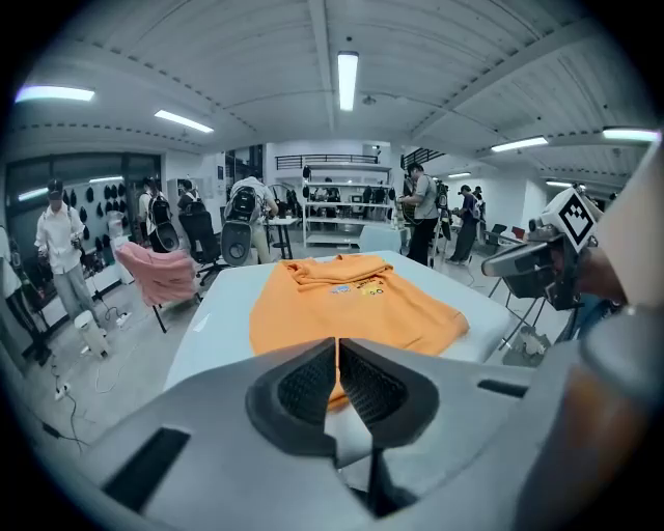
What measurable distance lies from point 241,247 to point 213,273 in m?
1.164

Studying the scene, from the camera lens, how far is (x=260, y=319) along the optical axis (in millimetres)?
301

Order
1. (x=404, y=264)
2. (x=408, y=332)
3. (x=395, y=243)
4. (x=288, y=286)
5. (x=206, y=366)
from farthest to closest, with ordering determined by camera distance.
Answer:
1. (x=395, y=243)
2. (x=404, y=264)
3. (x=288, y=286)
4. (x=408, y=332)
5. (x=206, y=366)

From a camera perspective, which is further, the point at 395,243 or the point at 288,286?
the point at 395,243

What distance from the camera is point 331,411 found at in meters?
0.155

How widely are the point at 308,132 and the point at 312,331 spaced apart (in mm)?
4320

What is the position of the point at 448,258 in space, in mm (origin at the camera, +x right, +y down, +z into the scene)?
(2452, -143, 2876)

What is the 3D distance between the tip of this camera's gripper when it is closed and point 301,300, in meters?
0.252

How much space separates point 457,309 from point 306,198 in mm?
3296

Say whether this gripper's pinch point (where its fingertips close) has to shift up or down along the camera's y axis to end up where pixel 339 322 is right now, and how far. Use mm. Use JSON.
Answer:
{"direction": "down", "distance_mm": 62}

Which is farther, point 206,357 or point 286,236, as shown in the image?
point 286,236

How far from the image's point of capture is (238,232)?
4.658ft

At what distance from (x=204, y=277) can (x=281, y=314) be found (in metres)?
2.288

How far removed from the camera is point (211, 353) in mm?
212

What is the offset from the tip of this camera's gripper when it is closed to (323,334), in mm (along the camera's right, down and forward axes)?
(-25, 74, 167)

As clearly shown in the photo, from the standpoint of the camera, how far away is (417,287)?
0.408 m

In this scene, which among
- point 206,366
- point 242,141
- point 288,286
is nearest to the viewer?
point 206,366

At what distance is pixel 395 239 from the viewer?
2229 mm

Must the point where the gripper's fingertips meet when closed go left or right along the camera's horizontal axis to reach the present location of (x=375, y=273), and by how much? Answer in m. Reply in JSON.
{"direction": "right", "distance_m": 0.125}

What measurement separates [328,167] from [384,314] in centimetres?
352.2

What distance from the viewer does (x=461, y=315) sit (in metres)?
0.283

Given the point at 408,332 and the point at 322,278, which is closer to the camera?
the point at 408,332

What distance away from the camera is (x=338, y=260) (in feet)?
1.939

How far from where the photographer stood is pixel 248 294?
1.300ft

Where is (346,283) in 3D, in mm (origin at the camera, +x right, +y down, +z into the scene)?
(40, 53, 457)

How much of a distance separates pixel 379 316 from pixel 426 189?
7.089 ft

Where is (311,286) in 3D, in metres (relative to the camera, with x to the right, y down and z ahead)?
(-0.057, 0.058, 0.426)
